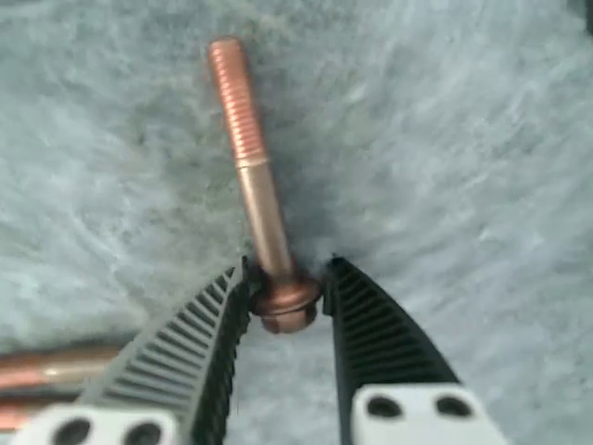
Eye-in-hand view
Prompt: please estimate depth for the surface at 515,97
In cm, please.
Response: It's roughly 11.7 cm from the lens.

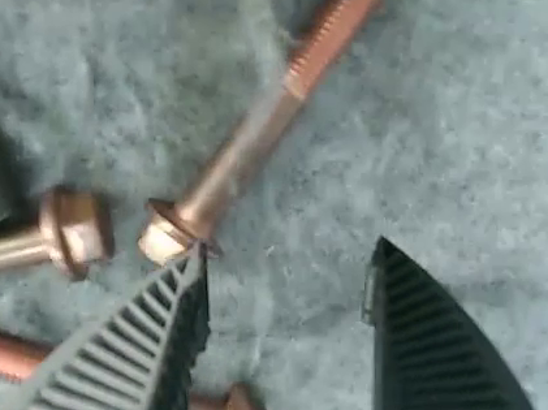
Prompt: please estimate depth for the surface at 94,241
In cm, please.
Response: It's roughly 13.1 cm from the lens.

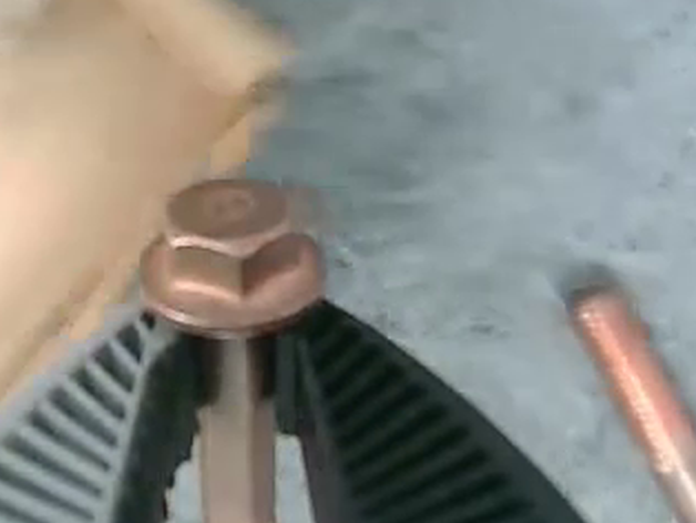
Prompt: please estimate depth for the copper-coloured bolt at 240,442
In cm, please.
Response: It's roughly 12.6 cm from the lens.

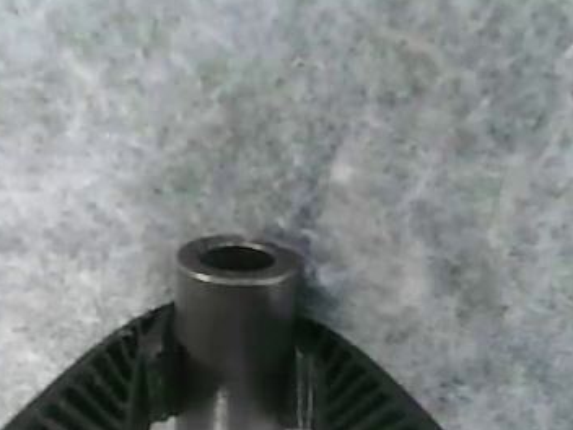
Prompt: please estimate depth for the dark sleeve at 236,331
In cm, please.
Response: It's roughly 10.7 cm from the lens.

